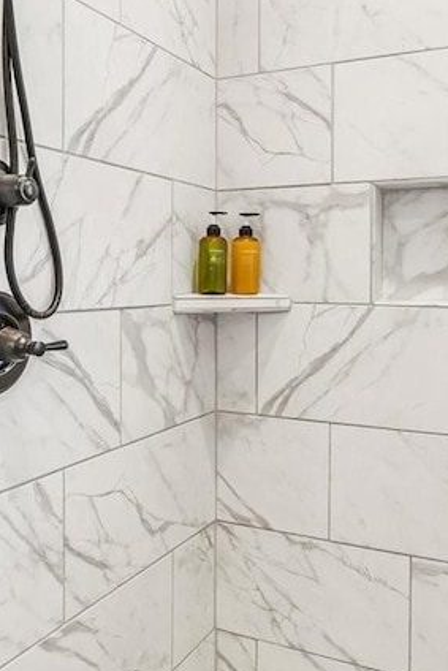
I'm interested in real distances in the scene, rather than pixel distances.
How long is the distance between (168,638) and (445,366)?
0.83 metres

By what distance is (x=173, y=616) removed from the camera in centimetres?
159

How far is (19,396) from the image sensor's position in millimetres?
1139

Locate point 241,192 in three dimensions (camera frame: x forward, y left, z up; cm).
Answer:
(168, -4, 34)

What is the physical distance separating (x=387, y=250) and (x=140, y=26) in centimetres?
71

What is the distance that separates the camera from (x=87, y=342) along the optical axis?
1.29m

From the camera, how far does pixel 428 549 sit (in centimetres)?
153

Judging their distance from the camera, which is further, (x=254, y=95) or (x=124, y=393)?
(x=254, y=95)

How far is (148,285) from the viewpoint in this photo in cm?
145

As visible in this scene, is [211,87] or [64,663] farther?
[211,87]

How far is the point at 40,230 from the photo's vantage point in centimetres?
115

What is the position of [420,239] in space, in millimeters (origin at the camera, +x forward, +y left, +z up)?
(1555, -436, 215)

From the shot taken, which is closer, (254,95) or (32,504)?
(32,504)

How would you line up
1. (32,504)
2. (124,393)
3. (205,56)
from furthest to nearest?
(205,56), (124,393), (32,504)

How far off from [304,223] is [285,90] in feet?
1.03

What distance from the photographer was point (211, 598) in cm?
177

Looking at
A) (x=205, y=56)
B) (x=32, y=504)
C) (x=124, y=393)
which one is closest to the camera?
(x=32, y=504)

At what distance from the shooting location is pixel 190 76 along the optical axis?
1585mm

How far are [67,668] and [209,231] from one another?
0.90 metres

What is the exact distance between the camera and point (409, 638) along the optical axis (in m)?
1.56

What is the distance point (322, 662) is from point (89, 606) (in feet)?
2.10

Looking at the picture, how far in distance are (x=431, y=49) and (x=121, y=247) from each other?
30.3 inches

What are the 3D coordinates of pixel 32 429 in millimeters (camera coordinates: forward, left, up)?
(1167, 306, -148)
